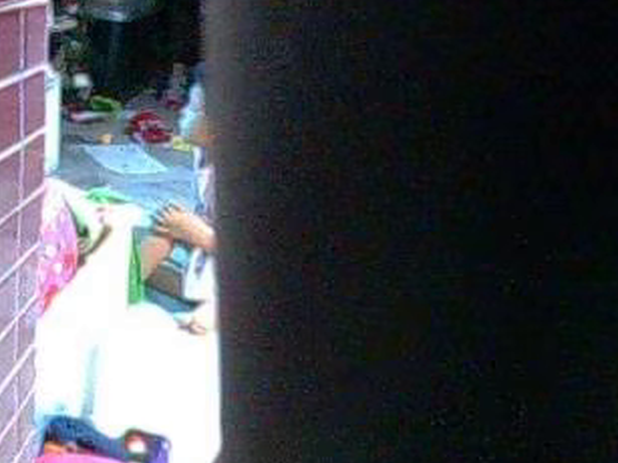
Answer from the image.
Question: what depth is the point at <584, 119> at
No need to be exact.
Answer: ~5 cm

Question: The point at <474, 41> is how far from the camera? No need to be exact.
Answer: ~5 cm

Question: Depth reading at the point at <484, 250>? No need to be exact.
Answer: ~6 cm

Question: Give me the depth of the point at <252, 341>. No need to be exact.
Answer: ~6 cm

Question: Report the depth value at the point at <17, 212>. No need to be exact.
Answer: ~61 cm

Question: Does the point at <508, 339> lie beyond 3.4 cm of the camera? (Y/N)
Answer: Y

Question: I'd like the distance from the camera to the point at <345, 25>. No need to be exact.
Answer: ~6 cm

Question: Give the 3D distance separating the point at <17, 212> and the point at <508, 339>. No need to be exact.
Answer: ~60 cm

